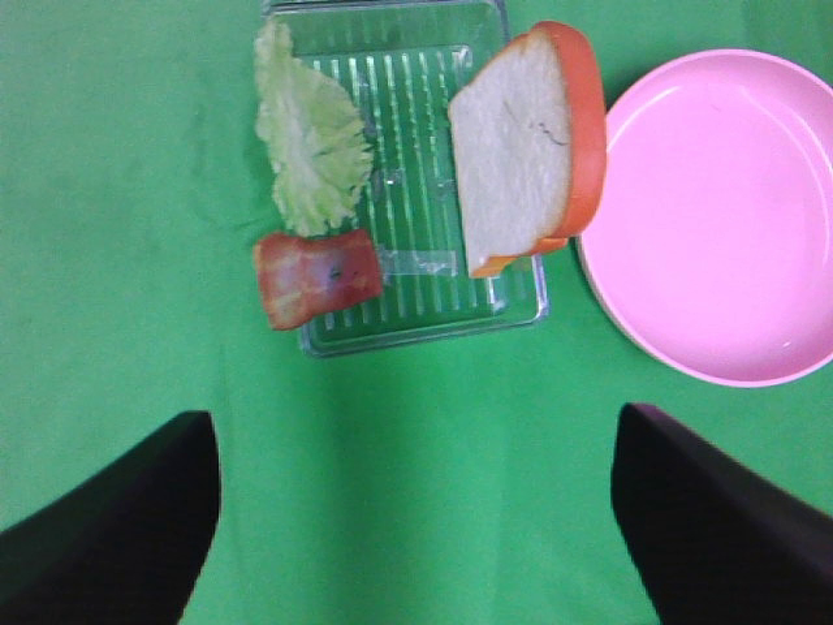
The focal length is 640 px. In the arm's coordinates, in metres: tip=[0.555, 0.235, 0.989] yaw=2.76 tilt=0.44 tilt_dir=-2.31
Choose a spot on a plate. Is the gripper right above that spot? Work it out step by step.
Plate: pixel (704, 246)
Going straight down, the gripper lands at: (331, 356)
Gap right in the image ≈ 0.237 m
Gap up in the image ≈ 0.072 m
Image right, in the arm's axes = (cos(yaw), sin(yaw)) = (cos(2.76), sin(2.76)) = (-0.928, 0.372)
Image up, in the arm's axes = (-sin(yaw), cos(yaw)) = (-0.372, -0.928)
Move = gap right × image right + gap up × image up = 0.237 × (-0.928, 0.372) + 0.072 × (-0.372, -0.928) = (-0.247, 0.021) m
Target = tip + move = (0.555, 0.235) + (-0.247, 0.021) = (0.308, 0.256) m
Length of the move = √((-0.247)² + 0.021²) = 0.248 m
Lined up (within 0.02 m)? 0.248 ≥ 0.02, so no
